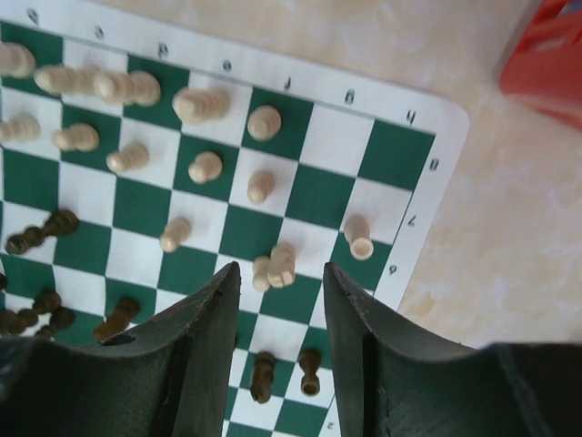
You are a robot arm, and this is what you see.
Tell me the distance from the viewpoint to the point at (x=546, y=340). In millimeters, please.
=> 258 millimeters.
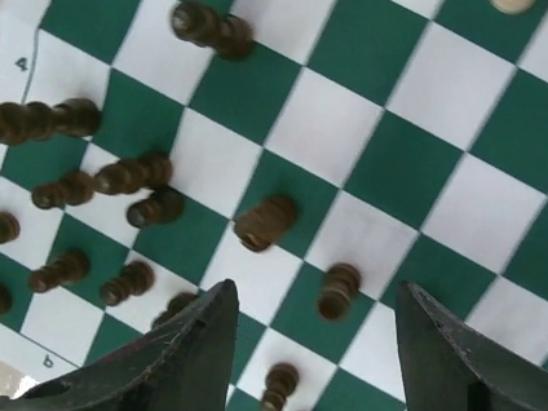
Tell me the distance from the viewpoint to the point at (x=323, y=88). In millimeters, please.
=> 206 millimeters.
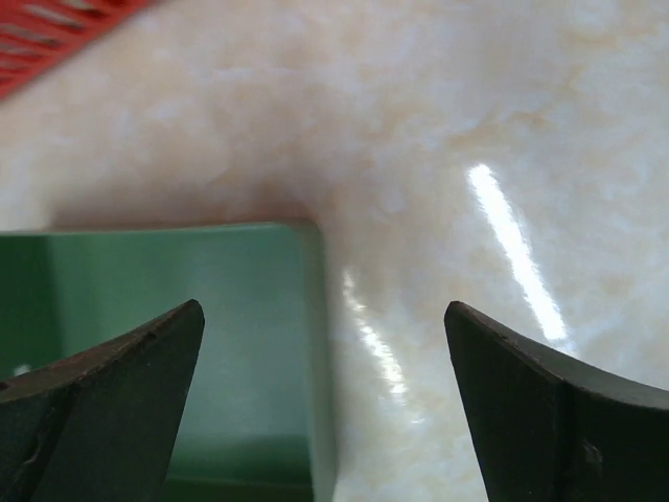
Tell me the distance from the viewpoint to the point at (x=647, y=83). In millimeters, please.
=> 207 millimeters.
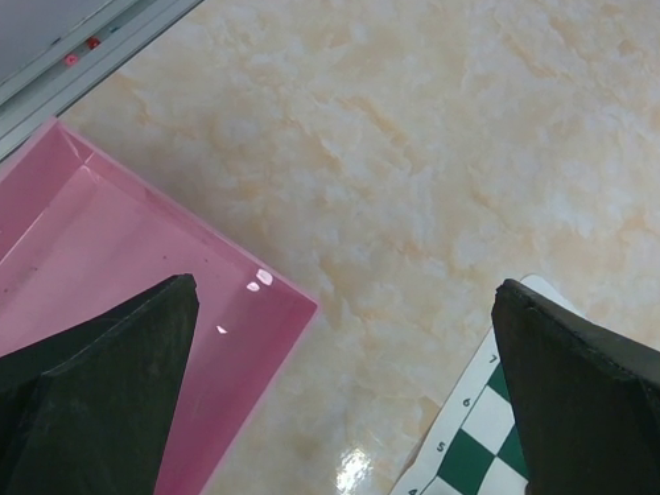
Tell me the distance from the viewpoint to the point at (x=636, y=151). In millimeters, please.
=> 448 millimeters.
